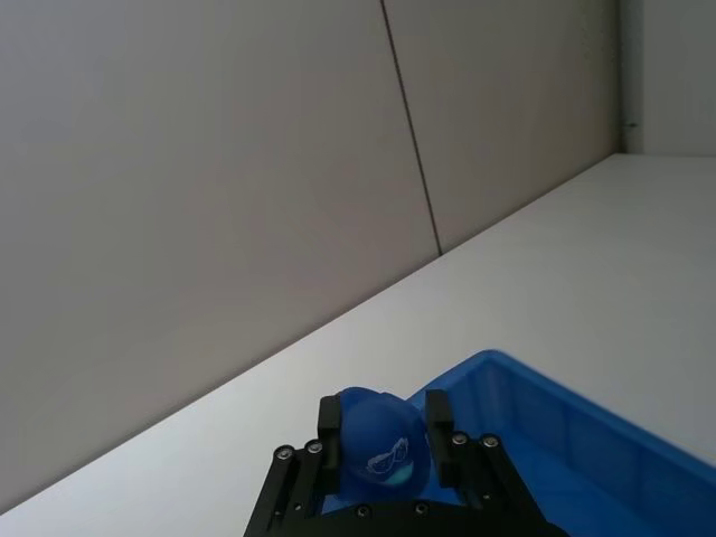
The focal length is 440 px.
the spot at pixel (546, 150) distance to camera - 691 mm
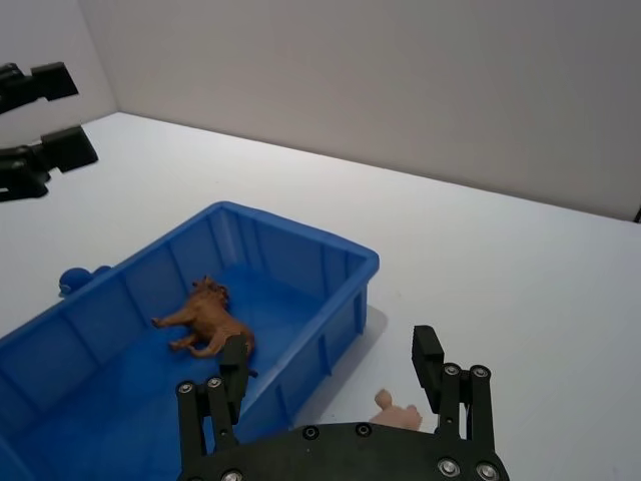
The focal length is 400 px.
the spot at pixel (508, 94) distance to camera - 425 mm
